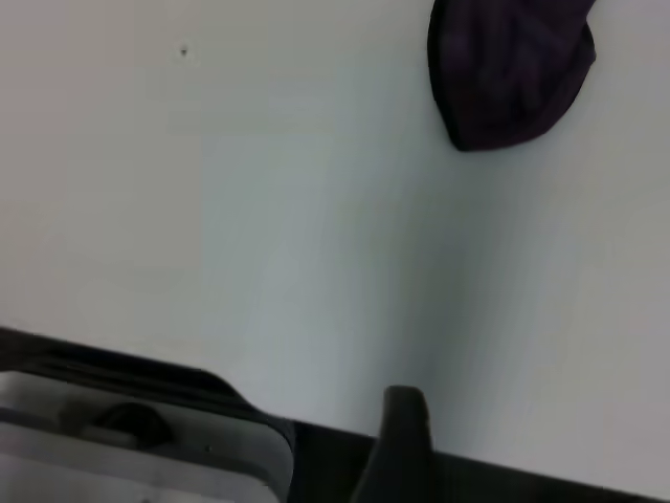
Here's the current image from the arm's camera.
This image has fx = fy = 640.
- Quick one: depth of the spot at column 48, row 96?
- 19.0 in
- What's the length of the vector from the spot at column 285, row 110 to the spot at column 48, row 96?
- 7.0 in
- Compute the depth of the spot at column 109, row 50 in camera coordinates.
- 18.8 in
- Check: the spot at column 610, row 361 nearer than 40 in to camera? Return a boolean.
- True
